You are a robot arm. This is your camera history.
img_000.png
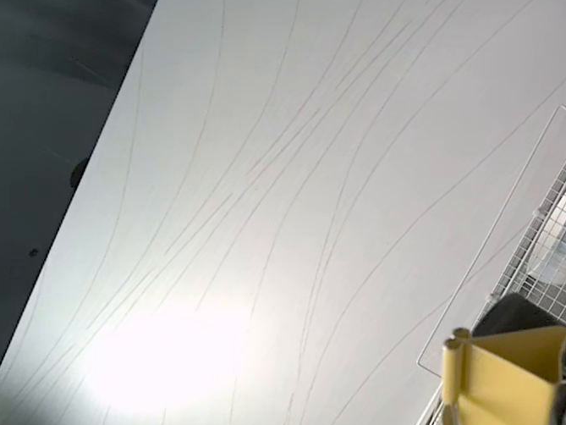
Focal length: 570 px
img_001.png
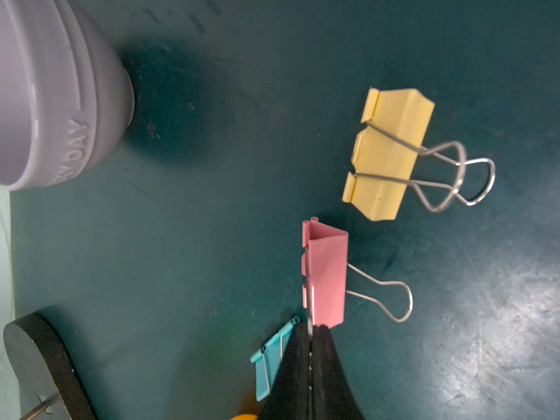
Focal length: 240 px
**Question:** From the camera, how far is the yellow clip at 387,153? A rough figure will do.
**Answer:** 95 millimeters.

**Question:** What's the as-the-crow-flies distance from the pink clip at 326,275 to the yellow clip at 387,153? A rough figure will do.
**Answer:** 63 millimeters.

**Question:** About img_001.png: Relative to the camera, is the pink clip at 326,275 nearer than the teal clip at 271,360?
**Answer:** Yes.

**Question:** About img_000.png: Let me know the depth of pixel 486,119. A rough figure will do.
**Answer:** 664 millimeters.

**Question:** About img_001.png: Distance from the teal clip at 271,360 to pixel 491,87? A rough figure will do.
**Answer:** 182 millimeters.

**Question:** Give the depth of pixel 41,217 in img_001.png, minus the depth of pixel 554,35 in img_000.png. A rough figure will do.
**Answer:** -333 millimeters.

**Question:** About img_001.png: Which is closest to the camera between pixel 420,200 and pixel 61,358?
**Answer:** Pixel 420,200.

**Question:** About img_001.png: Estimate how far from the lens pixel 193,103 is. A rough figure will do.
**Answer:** 163 millimeters.

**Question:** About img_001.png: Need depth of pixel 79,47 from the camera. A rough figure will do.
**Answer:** 134 millimeters.

